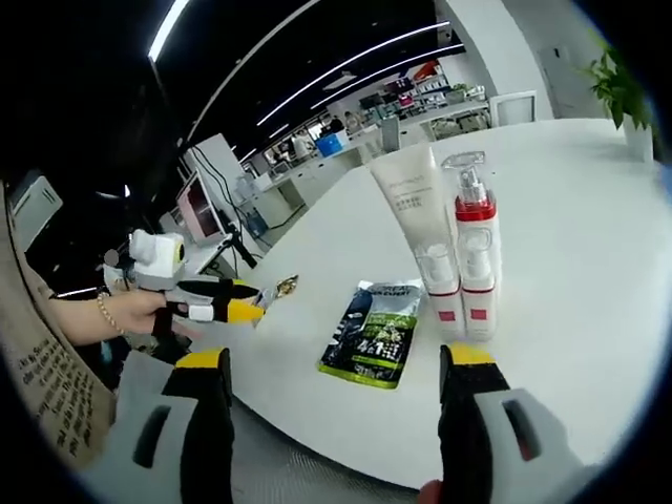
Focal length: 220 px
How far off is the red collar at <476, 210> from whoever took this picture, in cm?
15.0 centimetres
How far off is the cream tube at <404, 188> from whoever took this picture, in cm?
18.0 centimetres
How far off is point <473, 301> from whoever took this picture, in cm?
15.2 centimetres
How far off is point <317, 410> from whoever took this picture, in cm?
20.7 centimetres
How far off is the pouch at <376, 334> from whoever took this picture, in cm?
25.8 centimetres
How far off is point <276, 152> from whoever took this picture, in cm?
514.4 centimetres
